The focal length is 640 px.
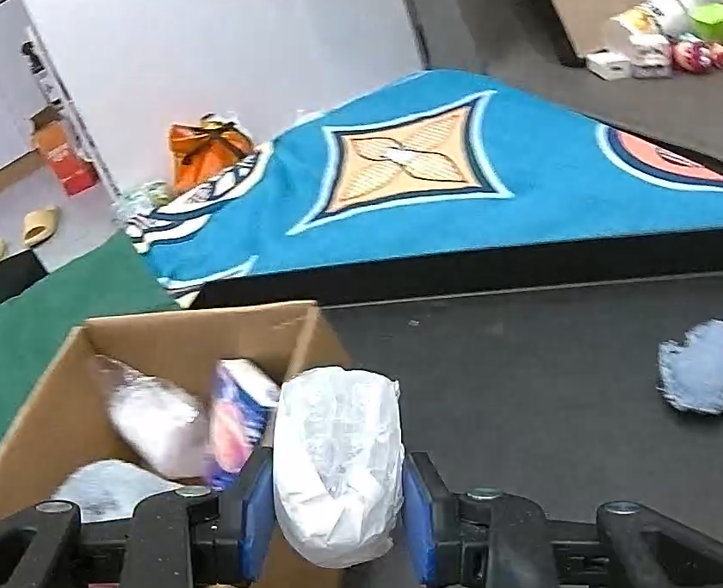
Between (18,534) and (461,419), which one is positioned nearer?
(18,534)

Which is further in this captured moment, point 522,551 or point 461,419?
point 461,419

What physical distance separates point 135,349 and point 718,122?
1.746 feet

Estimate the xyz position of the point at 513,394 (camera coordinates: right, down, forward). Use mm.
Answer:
(82, 54, 335)

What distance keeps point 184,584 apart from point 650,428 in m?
0.278

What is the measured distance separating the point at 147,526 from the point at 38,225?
2024 millimetres

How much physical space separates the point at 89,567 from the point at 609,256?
1.116ft

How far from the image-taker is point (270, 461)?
0.120 m

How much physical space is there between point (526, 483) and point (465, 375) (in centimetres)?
8.2

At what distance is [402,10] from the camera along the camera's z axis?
1.654 meters

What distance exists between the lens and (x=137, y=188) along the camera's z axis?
146.9 cm

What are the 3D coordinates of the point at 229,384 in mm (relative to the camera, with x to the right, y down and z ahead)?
(-63, 43, 300)

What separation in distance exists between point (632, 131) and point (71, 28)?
129.6 cm

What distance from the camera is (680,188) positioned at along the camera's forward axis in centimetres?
41.4

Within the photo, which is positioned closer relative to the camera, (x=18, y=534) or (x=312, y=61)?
(x=18, y=534)

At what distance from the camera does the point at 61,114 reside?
193.3 centimetres

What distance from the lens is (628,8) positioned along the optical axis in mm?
716

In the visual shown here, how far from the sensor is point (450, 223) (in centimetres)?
47.9

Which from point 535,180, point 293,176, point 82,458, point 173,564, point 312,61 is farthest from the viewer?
point 312,61

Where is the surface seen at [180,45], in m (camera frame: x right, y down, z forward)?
(-0.440, -0.612, 1.443)

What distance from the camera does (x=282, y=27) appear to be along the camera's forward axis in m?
1.531

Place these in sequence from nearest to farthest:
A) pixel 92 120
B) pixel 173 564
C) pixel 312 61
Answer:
pixel 173 564 → pixel 92 120 → pixel 312 61

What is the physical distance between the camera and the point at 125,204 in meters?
1.443
